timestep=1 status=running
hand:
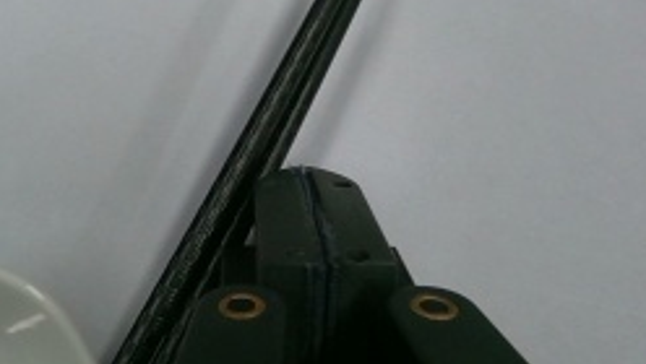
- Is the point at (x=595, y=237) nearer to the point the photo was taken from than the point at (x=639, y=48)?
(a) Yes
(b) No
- a
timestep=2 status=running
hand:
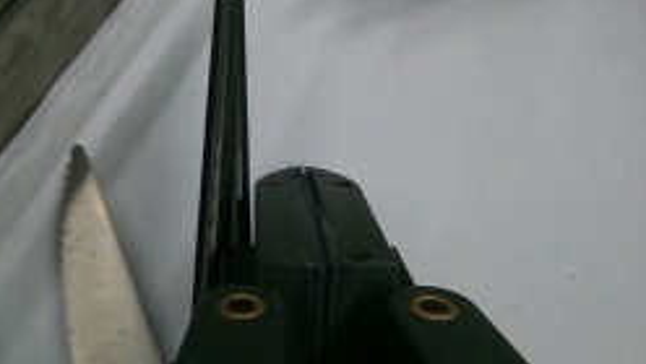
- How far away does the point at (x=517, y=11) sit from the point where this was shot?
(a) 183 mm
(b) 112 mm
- a
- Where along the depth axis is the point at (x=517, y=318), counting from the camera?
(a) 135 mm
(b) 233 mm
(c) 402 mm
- a
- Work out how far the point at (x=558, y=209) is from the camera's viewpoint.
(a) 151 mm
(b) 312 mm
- a
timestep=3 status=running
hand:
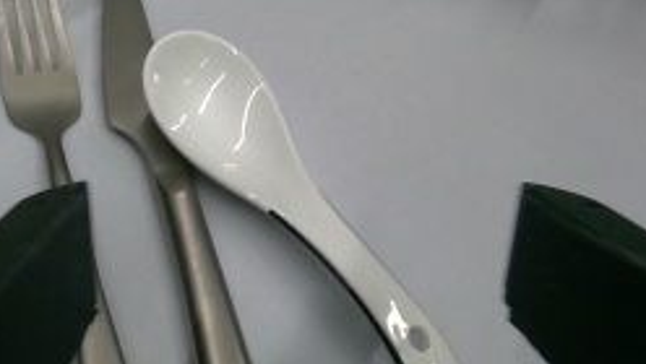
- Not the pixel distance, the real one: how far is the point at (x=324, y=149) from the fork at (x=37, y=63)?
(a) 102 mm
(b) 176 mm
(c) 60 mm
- a
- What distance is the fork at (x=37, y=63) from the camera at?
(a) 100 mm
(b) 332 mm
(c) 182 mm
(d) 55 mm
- c
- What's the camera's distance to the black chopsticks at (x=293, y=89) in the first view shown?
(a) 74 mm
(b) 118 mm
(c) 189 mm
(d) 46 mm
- b
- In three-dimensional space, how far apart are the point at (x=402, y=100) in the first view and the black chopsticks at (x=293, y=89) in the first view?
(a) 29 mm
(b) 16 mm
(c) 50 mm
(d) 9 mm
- a
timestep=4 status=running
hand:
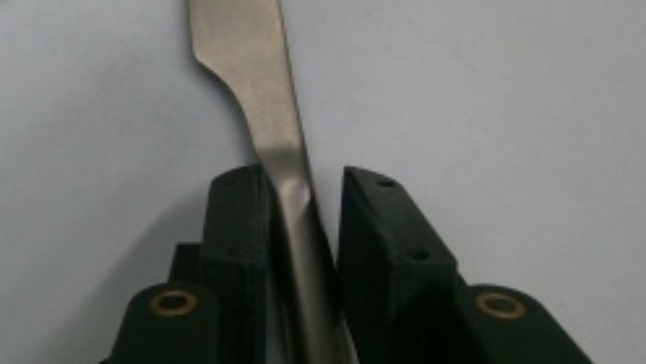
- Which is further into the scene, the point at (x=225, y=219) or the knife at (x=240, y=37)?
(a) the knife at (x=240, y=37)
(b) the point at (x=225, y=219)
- a
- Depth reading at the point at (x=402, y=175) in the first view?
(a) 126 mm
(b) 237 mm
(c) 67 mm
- a
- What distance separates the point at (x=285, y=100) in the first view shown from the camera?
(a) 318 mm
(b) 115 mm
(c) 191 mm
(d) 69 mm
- b
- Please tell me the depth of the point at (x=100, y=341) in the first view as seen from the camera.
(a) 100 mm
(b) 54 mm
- a
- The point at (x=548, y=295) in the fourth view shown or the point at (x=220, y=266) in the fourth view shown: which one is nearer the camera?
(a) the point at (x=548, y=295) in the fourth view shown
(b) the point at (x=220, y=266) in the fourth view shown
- b
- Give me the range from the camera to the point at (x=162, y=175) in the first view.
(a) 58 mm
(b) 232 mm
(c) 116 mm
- c
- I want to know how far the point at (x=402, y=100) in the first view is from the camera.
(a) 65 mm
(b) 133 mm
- b
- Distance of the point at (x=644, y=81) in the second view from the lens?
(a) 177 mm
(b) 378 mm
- a
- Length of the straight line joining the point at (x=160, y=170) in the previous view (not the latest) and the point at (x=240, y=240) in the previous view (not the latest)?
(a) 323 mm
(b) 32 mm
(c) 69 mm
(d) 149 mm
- b
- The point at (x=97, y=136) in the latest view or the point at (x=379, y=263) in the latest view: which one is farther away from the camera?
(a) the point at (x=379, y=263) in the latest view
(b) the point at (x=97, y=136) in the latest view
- b
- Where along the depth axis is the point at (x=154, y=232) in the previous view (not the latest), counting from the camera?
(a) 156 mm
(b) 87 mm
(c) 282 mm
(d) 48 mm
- a
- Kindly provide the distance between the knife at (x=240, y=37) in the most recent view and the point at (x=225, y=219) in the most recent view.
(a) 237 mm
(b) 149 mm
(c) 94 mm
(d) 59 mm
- d
